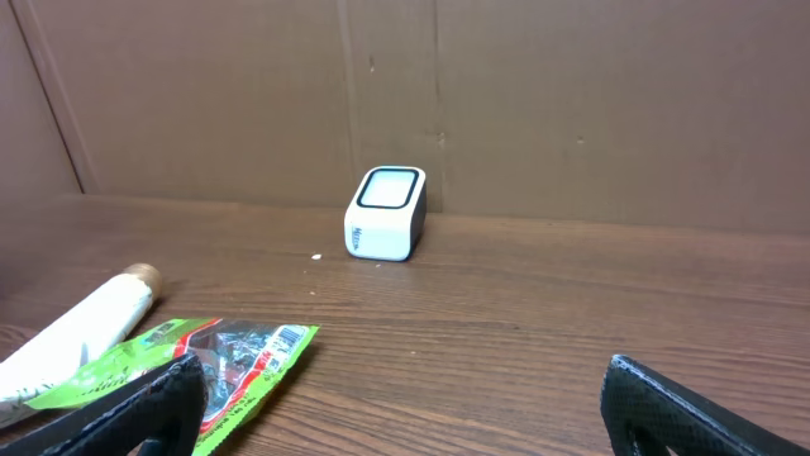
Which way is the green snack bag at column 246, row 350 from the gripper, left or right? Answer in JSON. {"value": "left"}
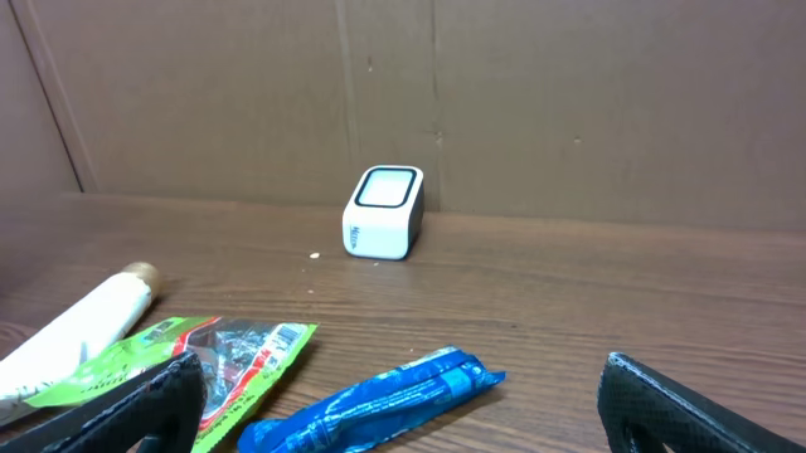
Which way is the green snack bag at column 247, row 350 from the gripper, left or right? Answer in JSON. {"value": "left"}
